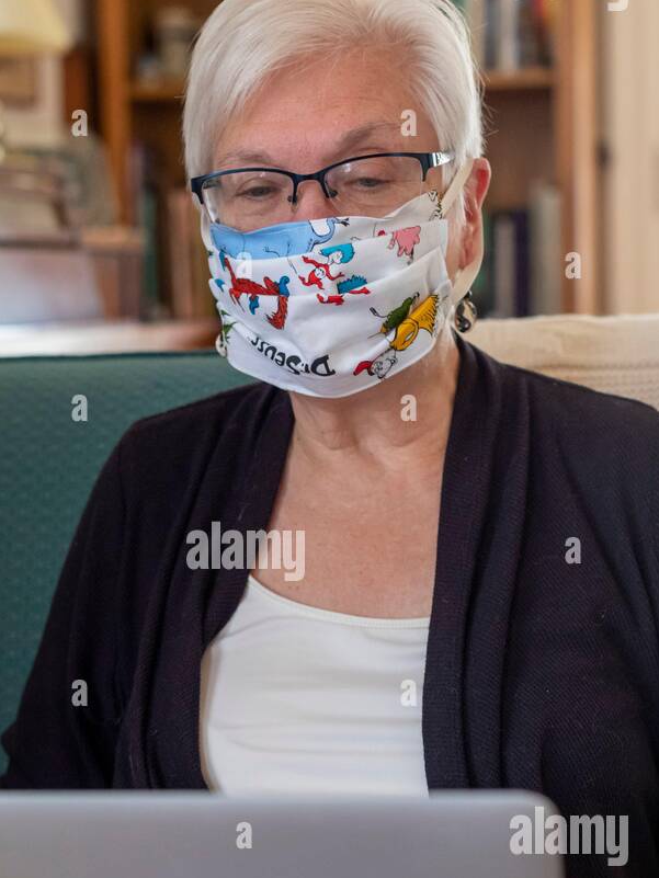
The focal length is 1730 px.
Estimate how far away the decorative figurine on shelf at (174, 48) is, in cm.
430.5
